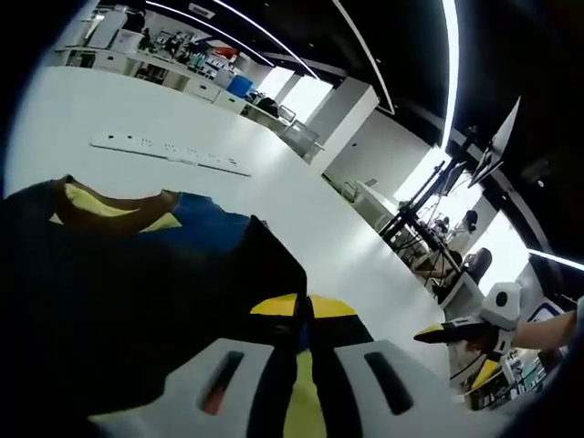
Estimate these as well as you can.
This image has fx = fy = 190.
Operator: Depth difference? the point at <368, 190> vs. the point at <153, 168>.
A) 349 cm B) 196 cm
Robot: B)
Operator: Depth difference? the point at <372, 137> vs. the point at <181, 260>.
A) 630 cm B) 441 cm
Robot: B)
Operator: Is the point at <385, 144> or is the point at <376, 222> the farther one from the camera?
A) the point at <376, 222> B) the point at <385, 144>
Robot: B)
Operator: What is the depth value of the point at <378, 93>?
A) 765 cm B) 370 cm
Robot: B)
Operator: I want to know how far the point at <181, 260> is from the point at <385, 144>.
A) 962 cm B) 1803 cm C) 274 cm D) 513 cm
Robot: D)
